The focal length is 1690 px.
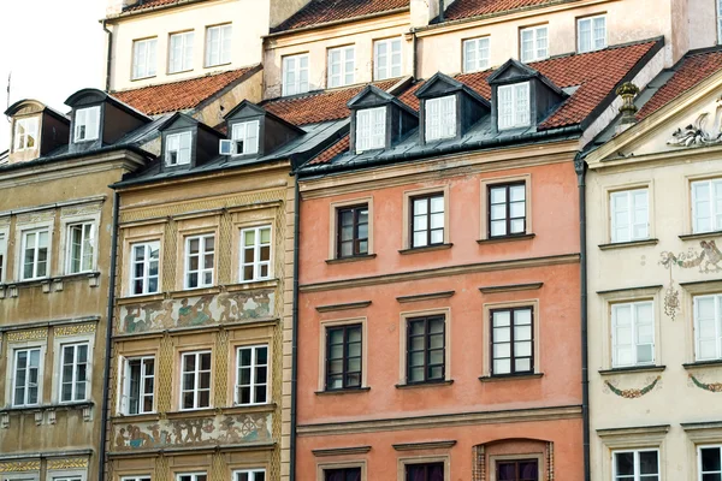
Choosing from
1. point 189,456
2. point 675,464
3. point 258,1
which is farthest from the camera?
point 258,1

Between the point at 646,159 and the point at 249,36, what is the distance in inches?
708

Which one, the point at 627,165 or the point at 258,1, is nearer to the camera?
the point at 627,165

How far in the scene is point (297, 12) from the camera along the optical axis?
53531 millimetres

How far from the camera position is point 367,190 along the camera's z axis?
4256 cm

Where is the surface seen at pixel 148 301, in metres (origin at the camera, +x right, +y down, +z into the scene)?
(-5.69, 1.63, 45.19)

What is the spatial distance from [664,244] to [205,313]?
12.7 meters

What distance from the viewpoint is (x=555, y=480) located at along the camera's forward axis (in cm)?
3788

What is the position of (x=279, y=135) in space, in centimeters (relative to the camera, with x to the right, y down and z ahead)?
(-222, -287, 4603)

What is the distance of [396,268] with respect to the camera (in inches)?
1636

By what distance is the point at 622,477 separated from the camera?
122 ft

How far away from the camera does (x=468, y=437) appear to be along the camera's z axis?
3922 cm

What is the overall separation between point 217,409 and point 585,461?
10.4 m

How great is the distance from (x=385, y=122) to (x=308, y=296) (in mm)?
4938

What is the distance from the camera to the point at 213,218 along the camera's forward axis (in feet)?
147

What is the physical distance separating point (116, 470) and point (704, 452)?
16067 mm

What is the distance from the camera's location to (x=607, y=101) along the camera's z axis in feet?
134

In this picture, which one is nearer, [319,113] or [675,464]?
[675,464]

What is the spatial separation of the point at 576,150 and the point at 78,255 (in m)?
15.1

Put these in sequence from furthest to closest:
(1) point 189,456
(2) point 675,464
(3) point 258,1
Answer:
1. (3) point 258,1
2. (1) point 189,456
3. (2) point 675,464

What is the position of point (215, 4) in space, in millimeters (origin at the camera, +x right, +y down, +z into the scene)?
(-4606, -7511, 53562)

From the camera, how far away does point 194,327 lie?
44.1 m

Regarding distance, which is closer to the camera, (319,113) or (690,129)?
(690,129)
